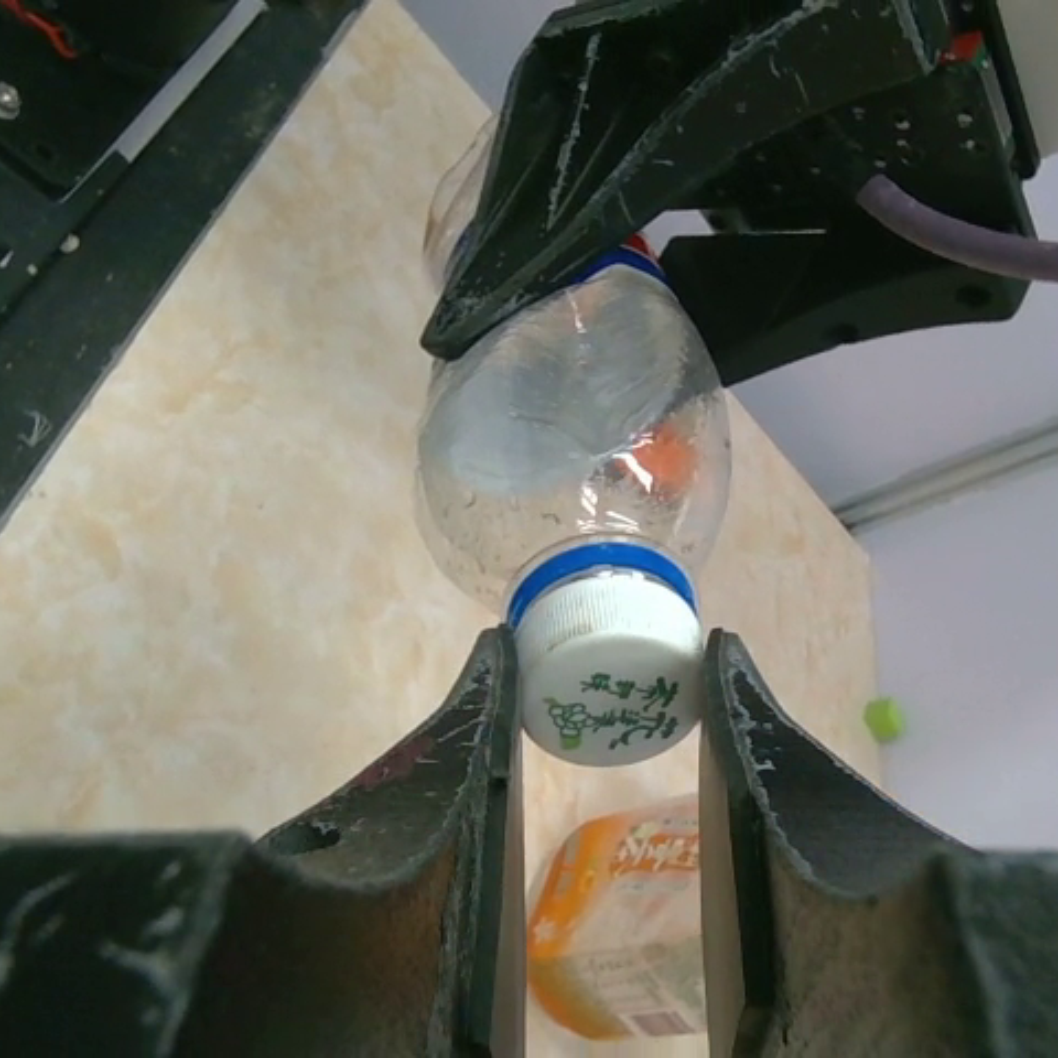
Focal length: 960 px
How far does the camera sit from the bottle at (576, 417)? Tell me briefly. The bottle at (576, 417) lies at roughly 177 mm from the camera.
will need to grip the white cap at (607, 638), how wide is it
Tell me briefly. A gripper closing on the white cap at (607, 638) needs an opening of about 25 mm.
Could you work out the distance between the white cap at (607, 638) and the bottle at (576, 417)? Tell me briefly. From the white cap at (607, 638) to the bottle at (576, 417) it is 58 mm.
